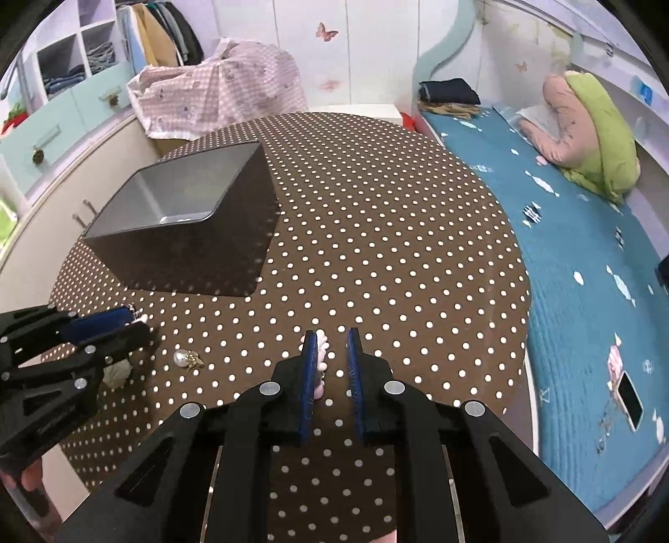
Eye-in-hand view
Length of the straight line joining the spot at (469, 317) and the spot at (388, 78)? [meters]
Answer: About 1.630 meters apart.
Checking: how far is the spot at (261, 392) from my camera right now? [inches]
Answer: 2.8 inches or so.
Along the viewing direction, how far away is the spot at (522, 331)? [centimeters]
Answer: Close to 13.0 centimeters.
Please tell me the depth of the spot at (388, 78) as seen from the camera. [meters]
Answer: The camera is 1.186 meters from the spot at (388, 78).
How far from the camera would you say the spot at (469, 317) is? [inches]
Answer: The spot at (469, 317) sits about 5.7 inches away.
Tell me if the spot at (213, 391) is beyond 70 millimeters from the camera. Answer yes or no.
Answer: Yes.
